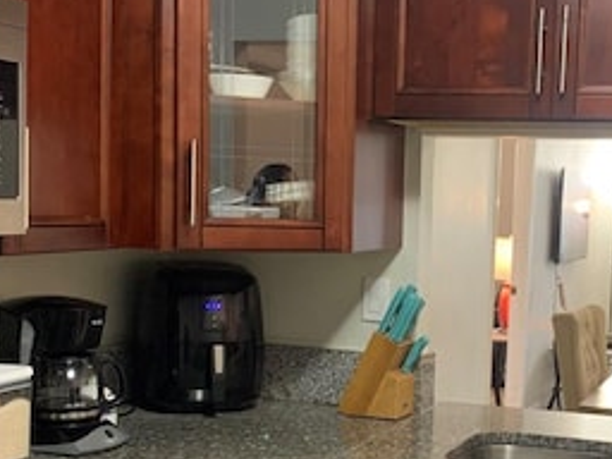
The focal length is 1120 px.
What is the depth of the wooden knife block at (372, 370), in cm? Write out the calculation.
Edges: (377, 331), (377, 418)
Actual size ≈ 21.7 cm
Apparent size = 418 − 331 = 87 px
Distance = focal length × actual size ÷ apparent size = 1120 × 21.7 ÷ 87 = 279.4 cm
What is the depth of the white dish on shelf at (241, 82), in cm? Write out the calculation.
Edges: (208, 80), (272, 87)
Actual size ≈ 14.7 cm
Apparent size = √((272 − 208)² + (87 − 80)²) = 64 px
Distance = focal length × actual size ÷ apparent size = 1120 × 14.7 ÷ 64 = 257.2 cm
